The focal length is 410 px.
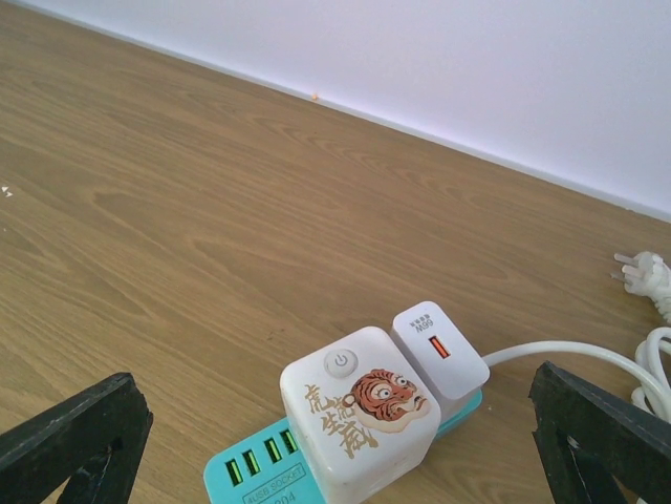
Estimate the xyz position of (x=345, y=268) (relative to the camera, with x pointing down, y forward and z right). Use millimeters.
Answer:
(12, 328, 7)

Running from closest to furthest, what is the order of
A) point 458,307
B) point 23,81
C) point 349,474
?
point 349,474, point 458,307, point 23,81

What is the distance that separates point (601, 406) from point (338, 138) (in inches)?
15.31

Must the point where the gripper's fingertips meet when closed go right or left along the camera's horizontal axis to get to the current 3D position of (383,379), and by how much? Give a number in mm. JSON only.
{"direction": "right", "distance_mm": 20}

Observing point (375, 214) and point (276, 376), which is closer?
point (276, 376)

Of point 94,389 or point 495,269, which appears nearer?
point 94,389

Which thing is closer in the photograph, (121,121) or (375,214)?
(375,214)

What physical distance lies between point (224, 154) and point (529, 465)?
0.36 meters

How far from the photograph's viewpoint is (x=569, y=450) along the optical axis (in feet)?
0.27

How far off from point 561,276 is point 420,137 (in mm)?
215

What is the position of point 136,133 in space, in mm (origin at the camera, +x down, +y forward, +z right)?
(-123, 418, -206)

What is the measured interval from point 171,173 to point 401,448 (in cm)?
32.4

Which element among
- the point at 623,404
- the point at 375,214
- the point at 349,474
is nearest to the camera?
the point at 623,404

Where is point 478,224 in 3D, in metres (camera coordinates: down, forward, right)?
(-0.026, 0.365, 0.126)

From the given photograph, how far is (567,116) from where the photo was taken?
0.38 meters

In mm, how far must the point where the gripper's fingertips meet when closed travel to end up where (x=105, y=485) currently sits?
51

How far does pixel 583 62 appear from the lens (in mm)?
345

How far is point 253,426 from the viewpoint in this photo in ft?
0.82

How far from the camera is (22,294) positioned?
0.30m

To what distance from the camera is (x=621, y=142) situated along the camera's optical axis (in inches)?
14.88

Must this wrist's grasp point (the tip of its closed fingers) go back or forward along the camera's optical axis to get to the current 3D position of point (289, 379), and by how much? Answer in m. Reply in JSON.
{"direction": "forward", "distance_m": 0.086}

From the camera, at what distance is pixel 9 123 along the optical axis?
1.374ft

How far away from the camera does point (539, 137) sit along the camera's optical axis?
1.347ft

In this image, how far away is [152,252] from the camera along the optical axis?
32.7 centimetres

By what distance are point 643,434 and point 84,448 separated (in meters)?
0.09

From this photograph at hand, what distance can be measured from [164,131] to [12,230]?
0.16 m

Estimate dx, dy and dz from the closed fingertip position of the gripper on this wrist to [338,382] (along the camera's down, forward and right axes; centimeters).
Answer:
(2.3, 8.4, 0.0)
